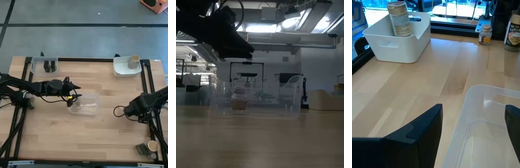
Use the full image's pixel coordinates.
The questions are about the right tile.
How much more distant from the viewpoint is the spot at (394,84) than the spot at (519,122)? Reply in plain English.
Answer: The distance from the camera to the spot at (394,84) exceeds that to the spot at (519,122) by 11.8in.
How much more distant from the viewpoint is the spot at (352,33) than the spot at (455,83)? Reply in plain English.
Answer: The distance from the camera to the spot at (352,33) exceeds that to the spot at (455,83) by 90.6in.
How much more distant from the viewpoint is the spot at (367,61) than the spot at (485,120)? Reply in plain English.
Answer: The distance from the camera to the spot at (367,61) exceeds that to the spot at (485,120) by 7.0in.
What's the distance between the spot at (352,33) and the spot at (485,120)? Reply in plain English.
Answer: The vector from the spot at (352,33) to the spot at (485,120) has a length of 115.2in.
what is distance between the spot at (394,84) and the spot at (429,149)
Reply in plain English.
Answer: The spot at (394,84) and the spot at (429,149) are 12.6in apart.
